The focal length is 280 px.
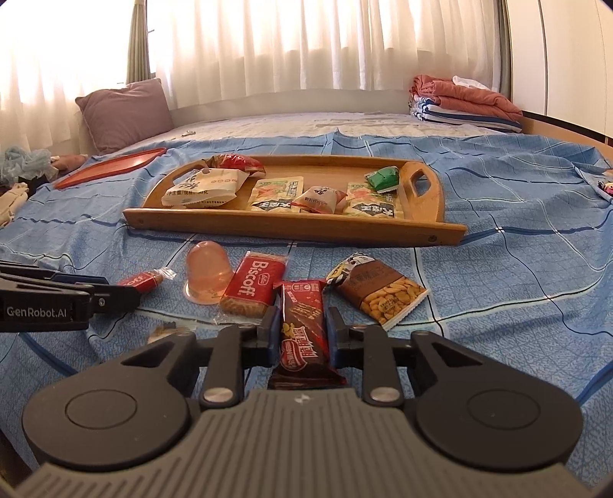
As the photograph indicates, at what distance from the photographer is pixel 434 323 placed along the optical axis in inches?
6.34

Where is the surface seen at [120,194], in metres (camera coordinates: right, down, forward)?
(-0.331, -0.089, 0.435)

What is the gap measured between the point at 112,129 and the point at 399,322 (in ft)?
5.307

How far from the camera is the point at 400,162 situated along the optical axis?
17.28 inches

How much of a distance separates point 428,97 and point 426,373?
57.39 inches

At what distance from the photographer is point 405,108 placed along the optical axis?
4.953 ft

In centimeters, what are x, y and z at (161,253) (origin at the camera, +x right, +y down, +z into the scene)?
(-13.9, 0.9, 25.8)

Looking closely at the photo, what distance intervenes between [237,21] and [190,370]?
1.890 metres

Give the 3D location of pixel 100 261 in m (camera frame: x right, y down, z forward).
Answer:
(-0.212, 0.018, 0.246)

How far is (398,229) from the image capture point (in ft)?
0.784

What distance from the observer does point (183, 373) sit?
7.0 cm

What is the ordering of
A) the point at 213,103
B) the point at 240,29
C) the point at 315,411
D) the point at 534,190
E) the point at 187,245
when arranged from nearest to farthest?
1. the point at 315,411
2. the point at 187,245
3. the point at 534,190
4. the point at 240,29
5. the point at 213,103

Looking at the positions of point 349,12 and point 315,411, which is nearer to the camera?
point 315,411

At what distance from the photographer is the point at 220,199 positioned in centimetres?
31.5

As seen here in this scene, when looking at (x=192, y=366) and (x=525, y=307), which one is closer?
(x=192, y=366)

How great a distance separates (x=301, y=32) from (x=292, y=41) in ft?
0.262

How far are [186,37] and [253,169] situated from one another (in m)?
1.691

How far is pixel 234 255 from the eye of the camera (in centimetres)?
25.3

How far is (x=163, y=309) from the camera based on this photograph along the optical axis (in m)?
0.187

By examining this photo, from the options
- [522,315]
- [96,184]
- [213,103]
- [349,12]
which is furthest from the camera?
[213,103]

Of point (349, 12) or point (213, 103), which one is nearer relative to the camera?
point (349, 12)

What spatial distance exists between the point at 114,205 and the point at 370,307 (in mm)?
423

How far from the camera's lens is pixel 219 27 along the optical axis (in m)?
1.330
